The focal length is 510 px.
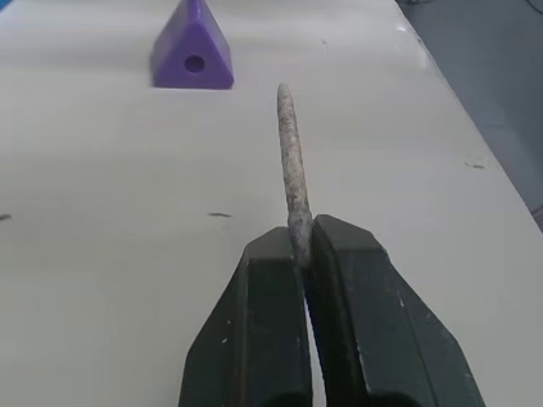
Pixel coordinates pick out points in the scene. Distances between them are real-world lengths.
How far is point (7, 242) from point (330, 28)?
0.18m

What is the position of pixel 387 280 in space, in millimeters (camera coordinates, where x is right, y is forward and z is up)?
(17, 75, -11)

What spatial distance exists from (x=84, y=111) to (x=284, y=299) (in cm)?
13.8

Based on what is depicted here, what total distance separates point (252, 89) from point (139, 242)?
0.09 metres

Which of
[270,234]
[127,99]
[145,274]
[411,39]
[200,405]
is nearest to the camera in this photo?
[200,405]

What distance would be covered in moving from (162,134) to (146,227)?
45 mm

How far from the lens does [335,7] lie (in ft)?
0.90

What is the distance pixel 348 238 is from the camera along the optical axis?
0.09 m

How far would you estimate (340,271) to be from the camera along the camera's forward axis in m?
0.08

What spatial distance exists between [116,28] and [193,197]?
0.384ft

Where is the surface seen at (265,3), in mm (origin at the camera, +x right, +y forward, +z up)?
(-4, 268, 107)

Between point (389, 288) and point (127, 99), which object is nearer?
point (389, 288)

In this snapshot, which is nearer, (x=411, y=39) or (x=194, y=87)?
(x=194, y=87)

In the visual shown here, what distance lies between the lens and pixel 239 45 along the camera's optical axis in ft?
0.75

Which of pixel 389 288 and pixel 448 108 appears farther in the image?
pixel 448 108

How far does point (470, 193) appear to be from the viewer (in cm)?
17.3

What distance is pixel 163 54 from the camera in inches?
7.71

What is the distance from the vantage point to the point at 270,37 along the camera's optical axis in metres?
0.24

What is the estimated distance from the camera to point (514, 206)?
0.17 metres

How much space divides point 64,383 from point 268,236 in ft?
0.19

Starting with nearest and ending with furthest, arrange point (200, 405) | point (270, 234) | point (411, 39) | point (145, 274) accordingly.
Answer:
1. point (200, 405)
2. point (270, 234)
3. point (145, 274)
4. point (411, 39)

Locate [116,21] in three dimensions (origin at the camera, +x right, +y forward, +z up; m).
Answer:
(-0.073, 0.233, 0.086)

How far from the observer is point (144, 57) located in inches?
8.36
